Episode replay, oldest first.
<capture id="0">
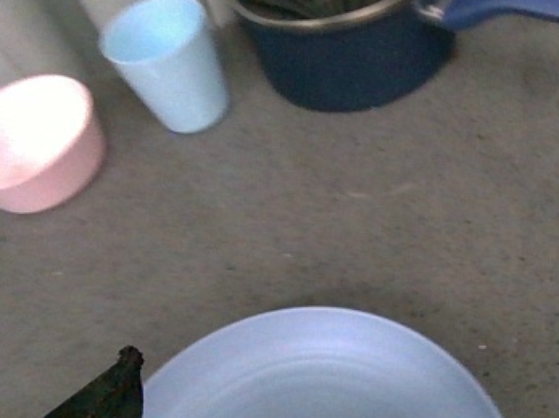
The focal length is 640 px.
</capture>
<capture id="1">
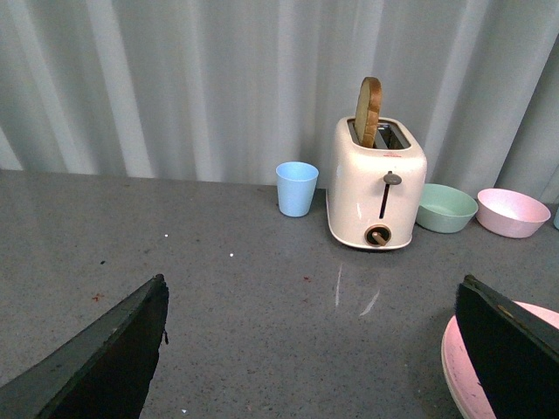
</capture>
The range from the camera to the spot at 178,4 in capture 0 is 0.508 meters.
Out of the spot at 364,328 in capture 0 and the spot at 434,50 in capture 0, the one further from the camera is the spot at 434,50 in capture 0.
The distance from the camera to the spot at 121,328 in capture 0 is 0.424 meters.
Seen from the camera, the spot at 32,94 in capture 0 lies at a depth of 0.554 meters.
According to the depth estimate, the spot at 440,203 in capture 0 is 0.411 meters from the camera.
